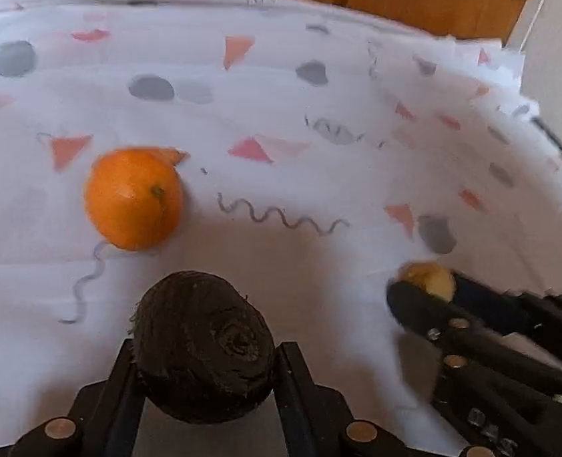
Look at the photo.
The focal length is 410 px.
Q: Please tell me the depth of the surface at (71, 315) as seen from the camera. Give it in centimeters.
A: 13.1cm.
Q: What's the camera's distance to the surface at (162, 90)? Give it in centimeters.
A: 25.7cm.
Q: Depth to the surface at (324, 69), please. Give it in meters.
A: 0.335m.
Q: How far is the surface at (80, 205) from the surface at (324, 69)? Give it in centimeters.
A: 24.6cm.
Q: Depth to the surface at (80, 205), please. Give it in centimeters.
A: 16.9cm.
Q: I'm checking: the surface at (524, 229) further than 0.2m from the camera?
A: Yes.
